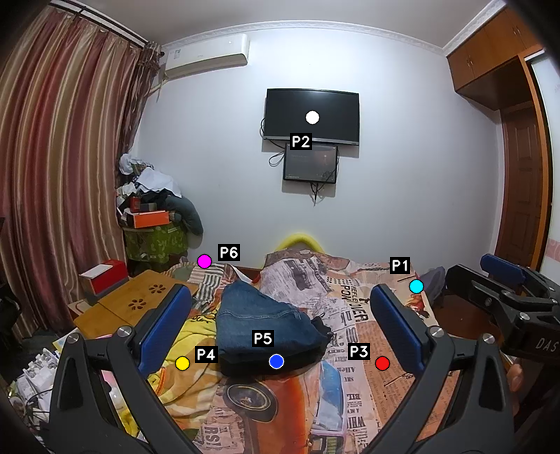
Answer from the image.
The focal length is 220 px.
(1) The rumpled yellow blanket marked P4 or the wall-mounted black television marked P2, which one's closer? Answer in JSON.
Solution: {"answer": "rumpled yellow blanket"}
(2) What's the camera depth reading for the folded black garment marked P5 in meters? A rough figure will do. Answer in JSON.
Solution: {"answer_m": 0.4}
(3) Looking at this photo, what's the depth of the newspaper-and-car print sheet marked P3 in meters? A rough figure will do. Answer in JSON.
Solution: {"answer_m": 0.4}
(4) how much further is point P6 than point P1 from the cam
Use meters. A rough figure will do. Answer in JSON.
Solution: {"answer_m": 1.0}
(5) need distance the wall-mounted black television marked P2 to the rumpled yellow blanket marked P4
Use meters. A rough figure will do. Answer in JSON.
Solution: {"answer_m": 1.6}
